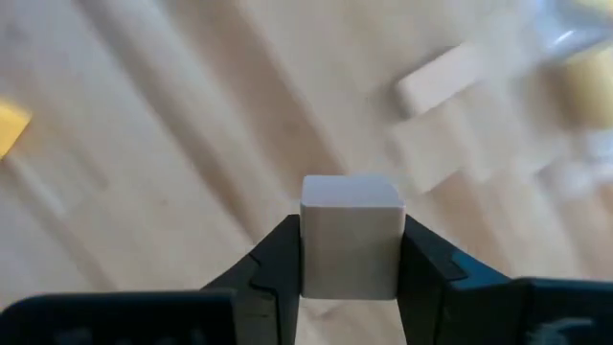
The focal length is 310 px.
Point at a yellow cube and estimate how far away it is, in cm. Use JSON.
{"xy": [13, 115], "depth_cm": 18.6}
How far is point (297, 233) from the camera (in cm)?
9.2
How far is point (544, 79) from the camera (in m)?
0.256
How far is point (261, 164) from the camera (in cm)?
22.0
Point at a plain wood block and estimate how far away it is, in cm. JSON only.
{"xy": [351, 205], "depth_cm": 8.3}
